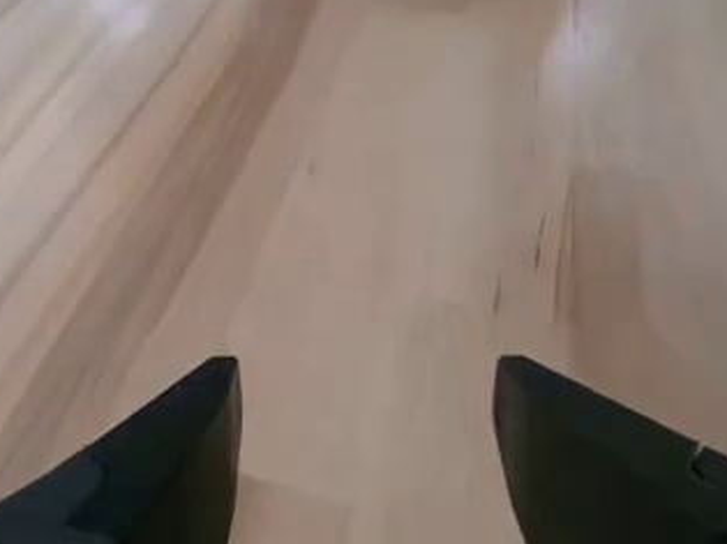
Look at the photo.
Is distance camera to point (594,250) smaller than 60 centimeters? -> yes
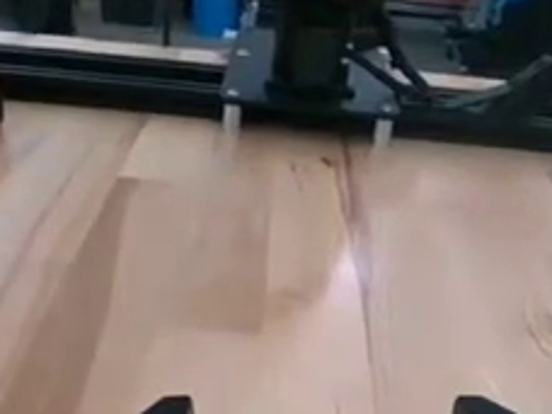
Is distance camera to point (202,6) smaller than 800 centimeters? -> yes
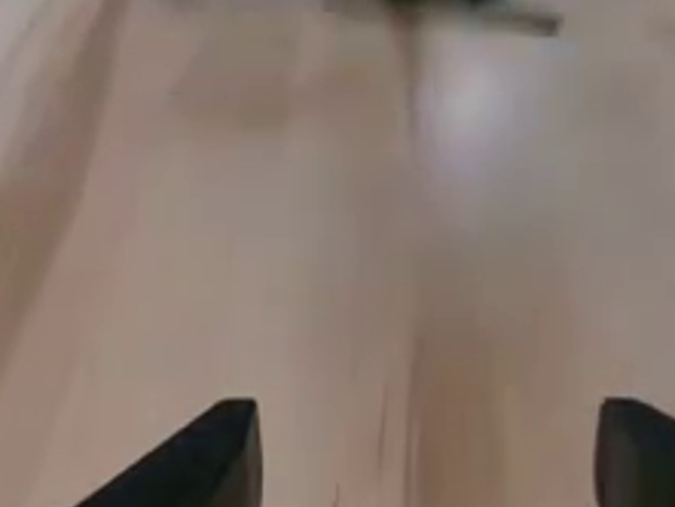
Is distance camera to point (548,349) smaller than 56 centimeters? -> yes
